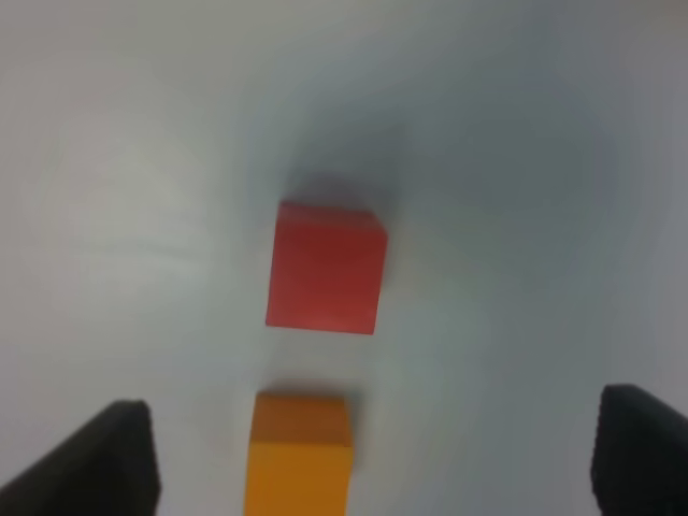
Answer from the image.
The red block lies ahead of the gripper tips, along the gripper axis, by 118 mm.
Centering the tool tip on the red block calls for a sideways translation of 6 mm left.
